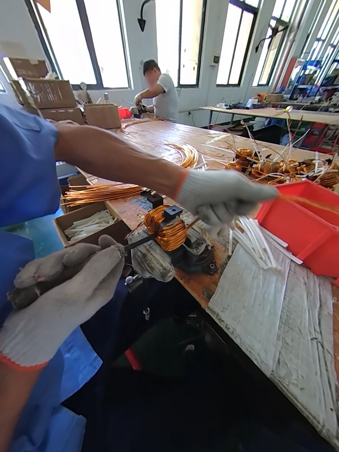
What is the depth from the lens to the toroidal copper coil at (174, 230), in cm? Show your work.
Opposite edges: (144, 216), (185, 240)
Real size across the line of sight ≈ 7.7 cm
Size in pixels = sqrt((185 - 144)^2 + (240 - 216)^2) = 48 px
Focal length ≈ 140 px
Depth = focal length * real size / size in pixels = 140 * 7.7 / 48 = 22.5 cm
